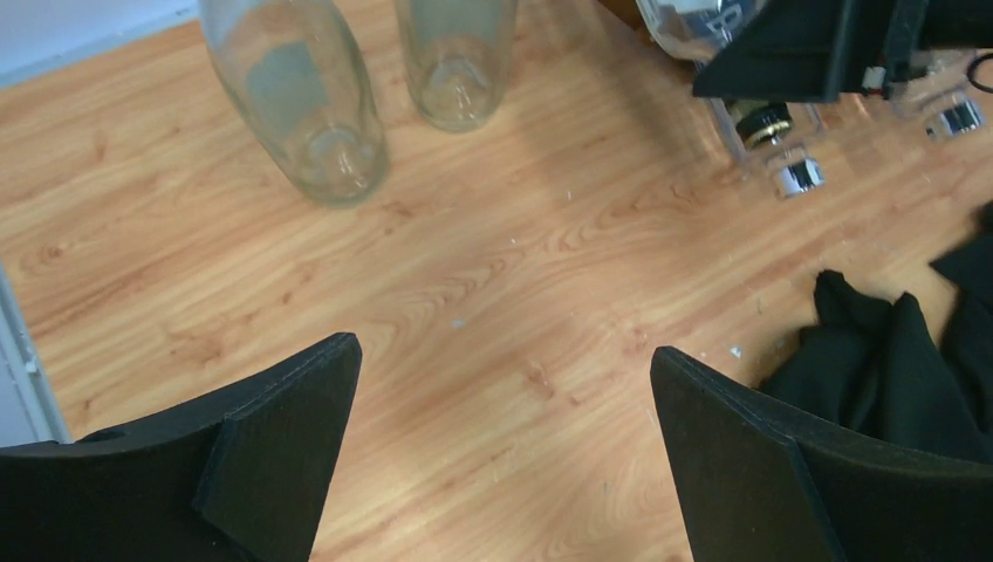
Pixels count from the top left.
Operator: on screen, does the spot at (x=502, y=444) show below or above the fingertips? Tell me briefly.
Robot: In the image, the spot at (x=502, y=444) is below the fingertips.
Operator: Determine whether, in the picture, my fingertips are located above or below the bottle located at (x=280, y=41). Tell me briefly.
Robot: In the picture, the fingertips are below the bottle located at (x=280, y=41).
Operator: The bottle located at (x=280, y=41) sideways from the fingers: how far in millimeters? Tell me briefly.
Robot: Looks like 115 mm left.
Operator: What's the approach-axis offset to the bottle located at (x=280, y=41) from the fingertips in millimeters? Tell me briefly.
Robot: The bottle located at (x=280, y=41) is 170 mm ahead.
